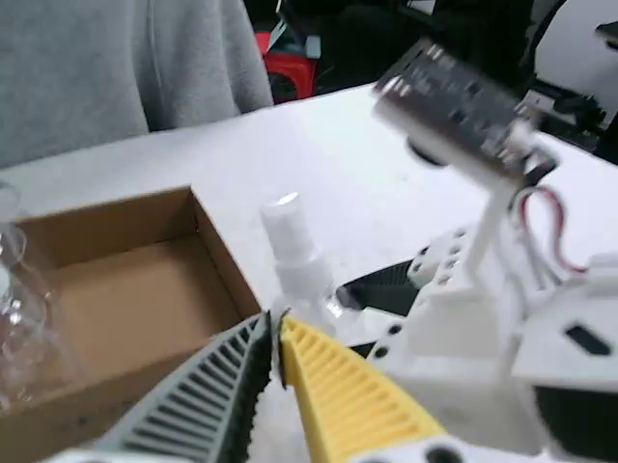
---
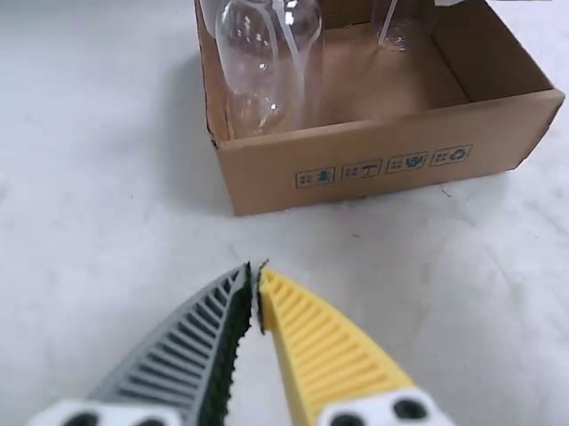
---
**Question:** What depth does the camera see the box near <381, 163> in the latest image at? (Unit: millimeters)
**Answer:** 202 millimeters

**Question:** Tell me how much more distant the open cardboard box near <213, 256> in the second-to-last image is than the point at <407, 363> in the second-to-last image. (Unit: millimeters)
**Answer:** 209 millimeters

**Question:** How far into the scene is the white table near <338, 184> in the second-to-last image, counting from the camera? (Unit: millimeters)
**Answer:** 428 millimeters

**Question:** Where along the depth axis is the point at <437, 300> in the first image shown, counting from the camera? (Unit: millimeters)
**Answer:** 144 millimeters

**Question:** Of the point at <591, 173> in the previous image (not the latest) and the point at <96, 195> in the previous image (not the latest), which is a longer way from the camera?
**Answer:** the point at <591, 173> in the previous image (not the latest)

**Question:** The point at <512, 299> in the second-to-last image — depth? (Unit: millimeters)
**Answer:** 133 millimeters

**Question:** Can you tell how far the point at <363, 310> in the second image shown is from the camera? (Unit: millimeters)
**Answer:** 187 millimeters

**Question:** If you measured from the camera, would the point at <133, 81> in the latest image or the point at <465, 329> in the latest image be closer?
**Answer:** the point at <465, 329> in the latest image

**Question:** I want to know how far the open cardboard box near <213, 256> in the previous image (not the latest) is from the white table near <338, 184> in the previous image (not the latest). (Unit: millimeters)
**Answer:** 145 millimeters

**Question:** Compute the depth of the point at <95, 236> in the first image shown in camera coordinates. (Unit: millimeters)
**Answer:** 345 millimeters

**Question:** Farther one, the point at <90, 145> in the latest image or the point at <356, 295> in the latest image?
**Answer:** the point at <90, 145> in the latest image

